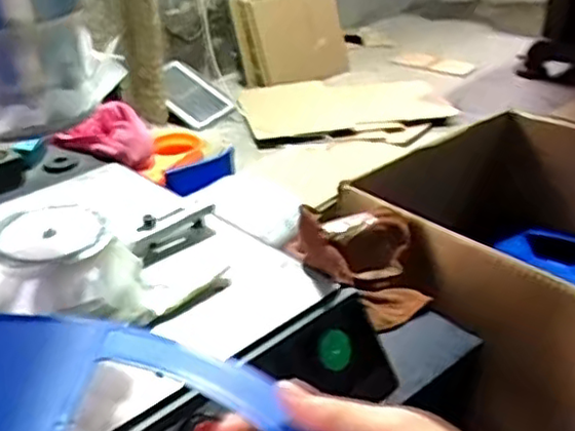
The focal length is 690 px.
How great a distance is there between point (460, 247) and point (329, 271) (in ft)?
0.626

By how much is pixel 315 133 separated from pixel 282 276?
2.339 metres

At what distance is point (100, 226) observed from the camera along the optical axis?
1.908 ft

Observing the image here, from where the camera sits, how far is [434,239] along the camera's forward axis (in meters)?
0.764

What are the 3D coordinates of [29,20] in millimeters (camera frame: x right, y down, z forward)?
(-176, -134, 458)

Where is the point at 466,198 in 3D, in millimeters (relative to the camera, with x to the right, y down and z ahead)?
(273, -26, 1081)

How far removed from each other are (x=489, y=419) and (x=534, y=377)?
0.086m

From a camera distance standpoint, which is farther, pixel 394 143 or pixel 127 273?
pixel 394 143

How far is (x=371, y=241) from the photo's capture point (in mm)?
755

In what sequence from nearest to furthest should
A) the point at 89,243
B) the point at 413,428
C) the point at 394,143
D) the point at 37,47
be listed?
the point at 413,428 < the point at 37,47 < the point at 89,243 < the point at 394,143

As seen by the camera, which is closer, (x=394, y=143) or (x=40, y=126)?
(x=40, y=126)

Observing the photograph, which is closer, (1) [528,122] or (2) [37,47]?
(2) [37,47]

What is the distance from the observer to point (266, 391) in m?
0.315

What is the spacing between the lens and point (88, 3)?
8.954 ft

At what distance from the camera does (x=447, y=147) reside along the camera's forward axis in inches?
41.33

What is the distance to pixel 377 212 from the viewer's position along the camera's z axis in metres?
0.776

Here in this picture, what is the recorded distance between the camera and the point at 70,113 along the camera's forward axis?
47.6 cm

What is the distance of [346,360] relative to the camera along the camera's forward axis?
62.1 centimetres

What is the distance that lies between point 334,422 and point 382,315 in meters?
0.408

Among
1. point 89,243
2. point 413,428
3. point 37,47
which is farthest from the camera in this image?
point 89,243

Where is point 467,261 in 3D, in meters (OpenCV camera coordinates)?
(0.187, 0.048, 0.738)

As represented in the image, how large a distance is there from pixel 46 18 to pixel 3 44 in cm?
3.4

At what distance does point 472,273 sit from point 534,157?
0.349 metres
